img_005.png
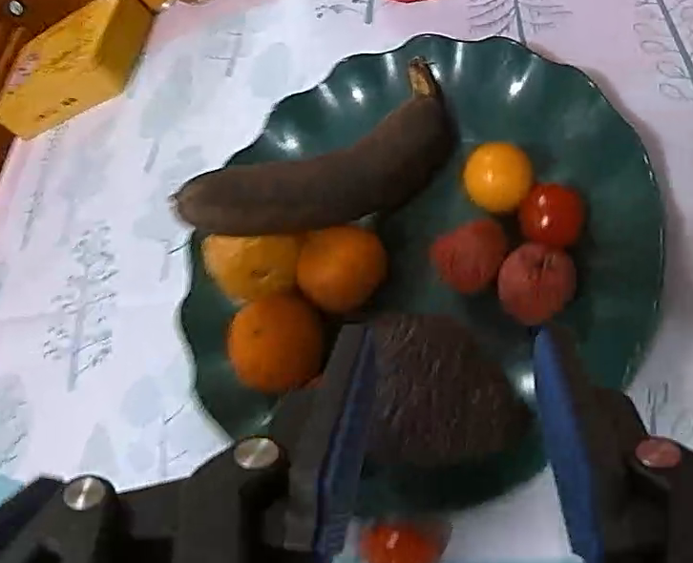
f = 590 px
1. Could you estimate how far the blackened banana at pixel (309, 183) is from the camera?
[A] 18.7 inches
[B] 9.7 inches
[B] 9.7 inches
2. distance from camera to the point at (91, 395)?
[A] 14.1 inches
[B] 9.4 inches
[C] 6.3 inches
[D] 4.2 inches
[A] 14.1 inches
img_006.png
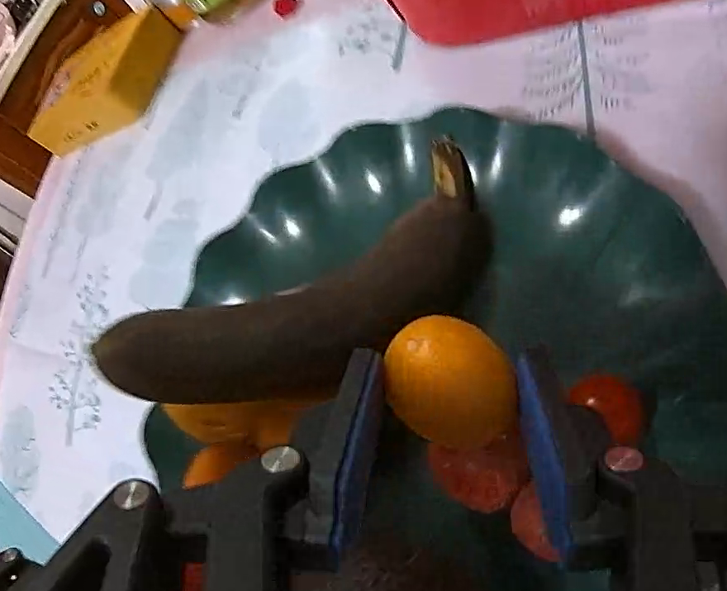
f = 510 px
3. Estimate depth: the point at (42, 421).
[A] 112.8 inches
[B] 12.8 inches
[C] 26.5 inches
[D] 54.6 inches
[B] 12.8 inches
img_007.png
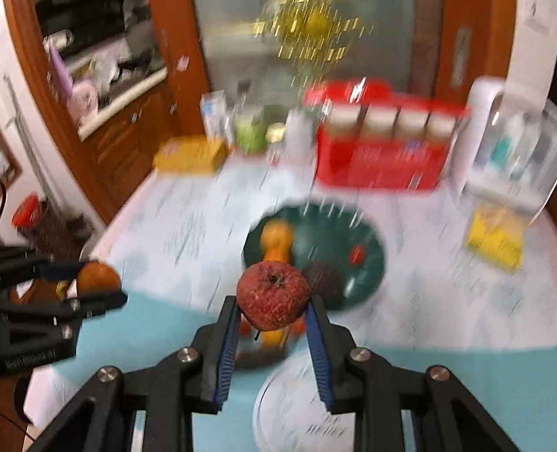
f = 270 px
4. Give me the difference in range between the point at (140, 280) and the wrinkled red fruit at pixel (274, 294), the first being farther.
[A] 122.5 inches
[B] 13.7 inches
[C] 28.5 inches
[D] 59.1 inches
[B] 13.7 inches
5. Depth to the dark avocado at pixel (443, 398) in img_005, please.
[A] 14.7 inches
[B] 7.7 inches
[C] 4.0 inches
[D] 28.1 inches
[B] 7.7 inches
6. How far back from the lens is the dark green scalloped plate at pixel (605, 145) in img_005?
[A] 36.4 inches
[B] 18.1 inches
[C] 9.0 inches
[C] 9.0 inches
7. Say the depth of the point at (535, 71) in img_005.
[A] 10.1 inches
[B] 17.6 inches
[A] 10.1 inches
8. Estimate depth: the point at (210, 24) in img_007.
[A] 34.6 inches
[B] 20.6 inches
[B] 20.6 inches
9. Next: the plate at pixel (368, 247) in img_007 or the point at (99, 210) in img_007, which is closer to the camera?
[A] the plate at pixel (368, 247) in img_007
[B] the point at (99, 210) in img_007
[A] the plate at pixel (368, 247) in img_007
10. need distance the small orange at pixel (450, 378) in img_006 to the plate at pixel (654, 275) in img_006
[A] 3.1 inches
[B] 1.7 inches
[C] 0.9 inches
[A] 3.1 inches
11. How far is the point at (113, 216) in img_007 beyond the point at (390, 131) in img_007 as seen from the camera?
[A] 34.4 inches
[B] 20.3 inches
[A] 34.4 inches
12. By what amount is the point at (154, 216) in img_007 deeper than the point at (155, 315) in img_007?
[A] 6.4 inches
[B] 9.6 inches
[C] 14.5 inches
[A] 6.4 inches
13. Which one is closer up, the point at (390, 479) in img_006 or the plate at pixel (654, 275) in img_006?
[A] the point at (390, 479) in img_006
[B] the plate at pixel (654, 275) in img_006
[B] the plate at pixel (654, 275) in img_006
